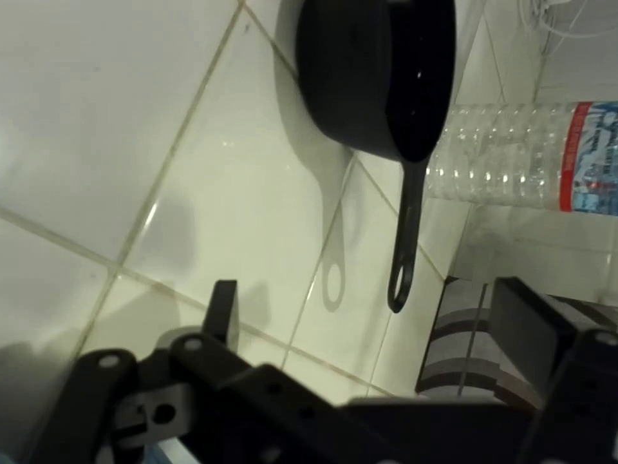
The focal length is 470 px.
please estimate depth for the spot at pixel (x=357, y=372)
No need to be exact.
About 32 centimetres
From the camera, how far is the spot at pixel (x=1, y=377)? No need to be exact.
About 13 centimetres
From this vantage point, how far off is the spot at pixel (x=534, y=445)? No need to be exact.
About 8 centimetres
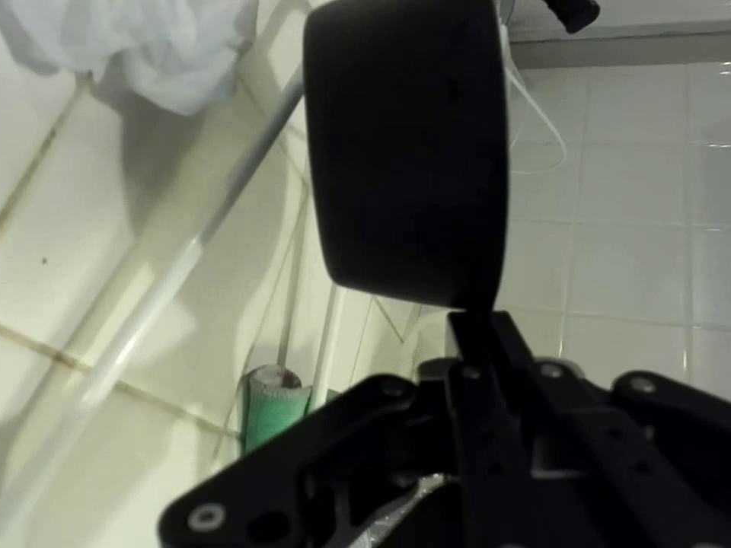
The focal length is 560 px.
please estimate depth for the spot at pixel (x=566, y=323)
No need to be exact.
About 55 centimetres
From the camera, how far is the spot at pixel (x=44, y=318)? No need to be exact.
About 14 centimetres
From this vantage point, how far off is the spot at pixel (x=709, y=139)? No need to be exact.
About 60 centimetres
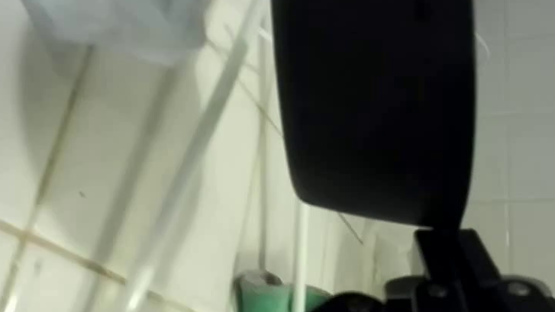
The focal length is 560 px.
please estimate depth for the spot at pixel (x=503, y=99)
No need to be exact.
About 64 centimetres
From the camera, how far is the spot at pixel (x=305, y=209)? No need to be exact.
About 34 centimetres
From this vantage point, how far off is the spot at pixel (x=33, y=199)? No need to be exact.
About 17 centimetres
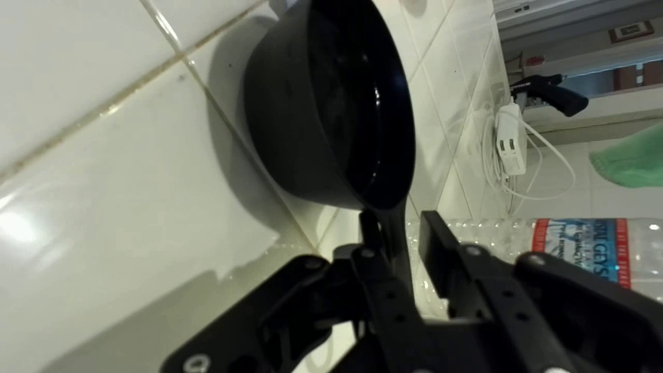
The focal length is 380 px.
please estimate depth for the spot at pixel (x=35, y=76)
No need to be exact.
About 11 centimetres
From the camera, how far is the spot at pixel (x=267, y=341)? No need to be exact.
About 9 centimetres
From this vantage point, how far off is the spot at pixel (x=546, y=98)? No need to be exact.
About 72 centimetres
